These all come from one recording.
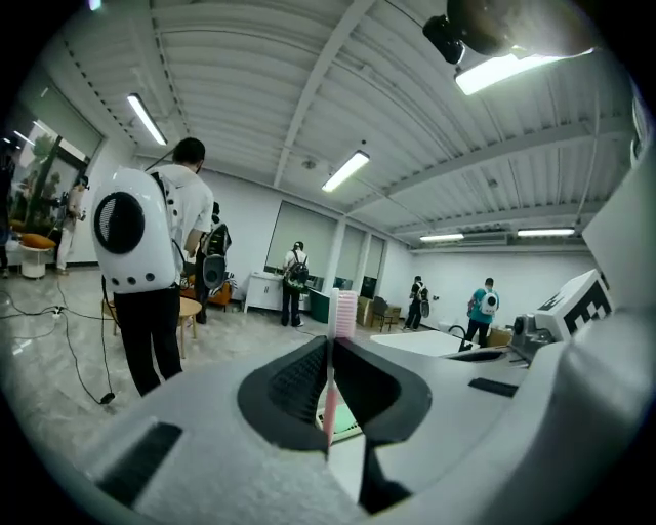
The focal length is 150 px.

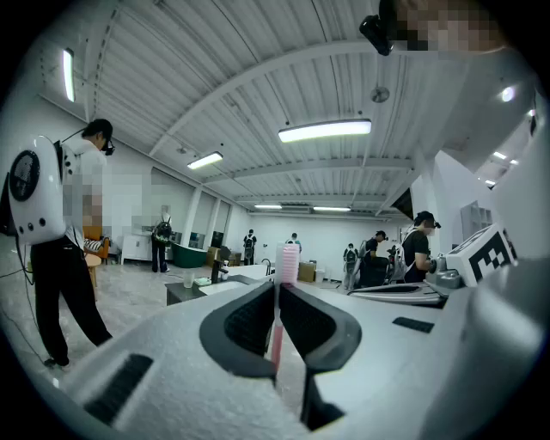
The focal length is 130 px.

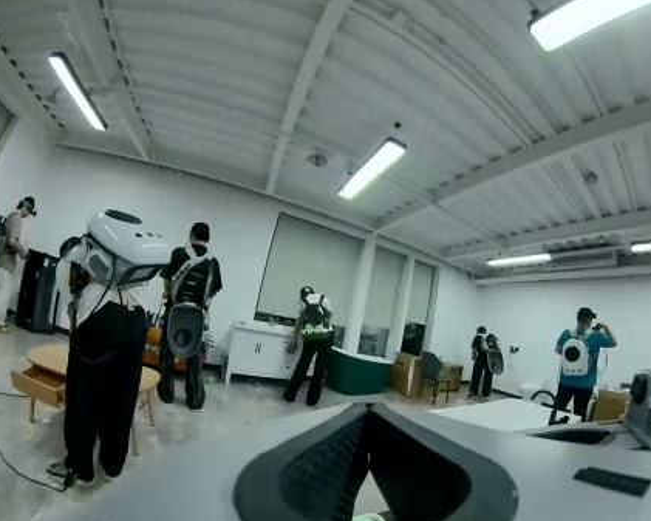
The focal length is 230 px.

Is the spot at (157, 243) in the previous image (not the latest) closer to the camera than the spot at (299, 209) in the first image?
yep
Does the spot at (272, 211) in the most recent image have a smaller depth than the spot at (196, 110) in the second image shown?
nope
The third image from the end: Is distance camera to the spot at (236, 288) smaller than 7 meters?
yep
